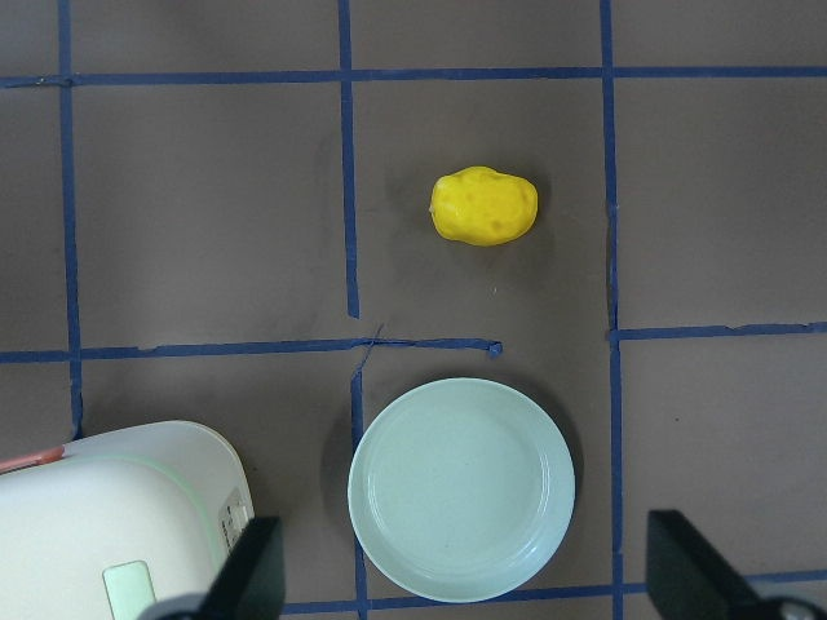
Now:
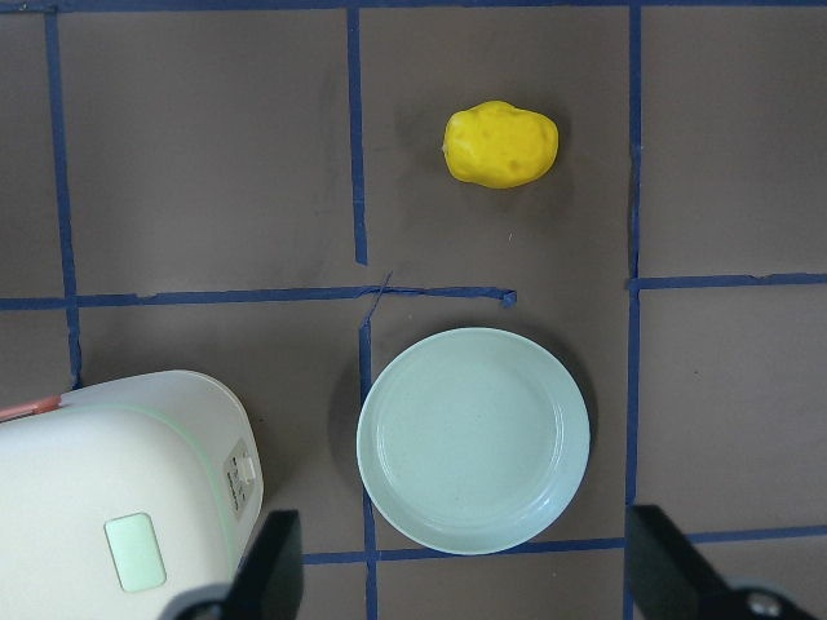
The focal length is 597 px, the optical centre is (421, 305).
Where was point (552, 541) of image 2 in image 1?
[540, 589]
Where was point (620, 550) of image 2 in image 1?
[609, 598]
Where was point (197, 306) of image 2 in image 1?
[195, 359]
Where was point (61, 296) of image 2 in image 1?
[65, 349]
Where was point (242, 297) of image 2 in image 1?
[239, 350]
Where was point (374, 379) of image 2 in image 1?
[365, 428]
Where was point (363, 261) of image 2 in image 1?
[355, 314]
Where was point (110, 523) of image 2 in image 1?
[108, 571]
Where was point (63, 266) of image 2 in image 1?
[69, 321]
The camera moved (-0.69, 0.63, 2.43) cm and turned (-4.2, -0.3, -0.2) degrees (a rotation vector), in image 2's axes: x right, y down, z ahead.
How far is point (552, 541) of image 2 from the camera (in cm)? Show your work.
Match in image 1: (540, 589)
Lens distortion: small
Corrected for the turn = (540, 589) rotated by (4.2, 0.3, 0.2) degrees = (539, 538)
Parallax in x = 539 - 552 = -13 px
Pixels from centre = 539 - 421 = 118 px
Depth = (focal length * move right - pixels from centre * move ahead) / parallax = (597 * (-0.69) - 118 * 2.43) / (-13) = (-411.93 - 286.74) / (-13) = -698.67 / (-13) = 53.7 cm
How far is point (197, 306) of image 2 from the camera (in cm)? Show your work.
Match in image 1: (195, 359)
Lens distortion: small
Corrected for the turn = (195, 359) rotated by (4.2, 0.3, 0.2) degrees = (199, 314)
Parallax in y = 314 - 306 = 8 px, too small to triangulate
Estimated depth ~ 50.6 cm
